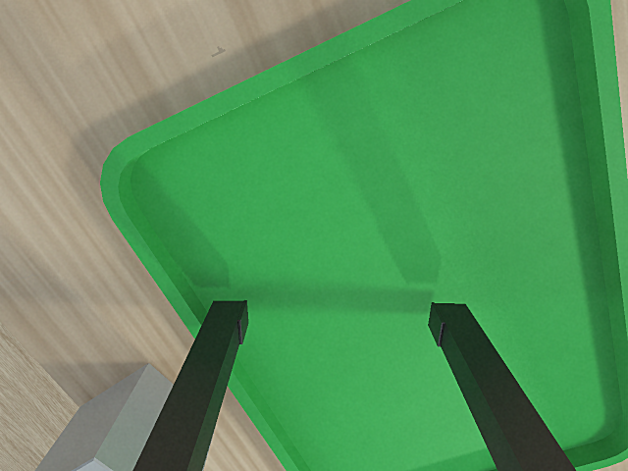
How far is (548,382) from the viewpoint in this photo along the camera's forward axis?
0.181 m

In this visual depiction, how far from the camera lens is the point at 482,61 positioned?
12.5 centimetres

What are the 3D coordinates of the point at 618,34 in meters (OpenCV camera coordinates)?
(0.104, -0.068, 0.124)

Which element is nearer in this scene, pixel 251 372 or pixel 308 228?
pixel 308 228

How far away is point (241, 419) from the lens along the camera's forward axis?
194 millimetres

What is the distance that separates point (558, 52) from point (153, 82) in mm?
140

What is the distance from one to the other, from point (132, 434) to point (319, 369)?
0.274ft

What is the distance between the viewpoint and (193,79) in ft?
0.424

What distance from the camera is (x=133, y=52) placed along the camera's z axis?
126mm

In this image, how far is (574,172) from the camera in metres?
0.140

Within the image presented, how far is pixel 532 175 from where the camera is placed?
0.140 m

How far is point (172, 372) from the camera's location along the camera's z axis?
18.1 cm

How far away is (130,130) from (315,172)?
71 millimetres

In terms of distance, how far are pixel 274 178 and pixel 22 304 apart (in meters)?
0.131

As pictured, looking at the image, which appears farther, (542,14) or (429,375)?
(429,375)

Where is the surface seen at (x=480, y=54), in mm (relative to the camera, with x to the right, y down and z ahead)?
(56, -61, 124)

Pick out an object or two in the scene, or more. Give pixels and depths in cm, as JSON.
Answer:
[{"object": "tray", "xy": [401, 223], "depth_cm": 14.8}, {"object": "cube", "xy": [111, 426], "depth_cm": 14.6}]

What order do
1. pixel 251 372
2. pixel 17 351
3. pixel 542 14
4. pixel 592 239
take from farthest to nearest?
pixel 17 351 > pixel 251 372 > pixel 592 239 > pixel 542 14
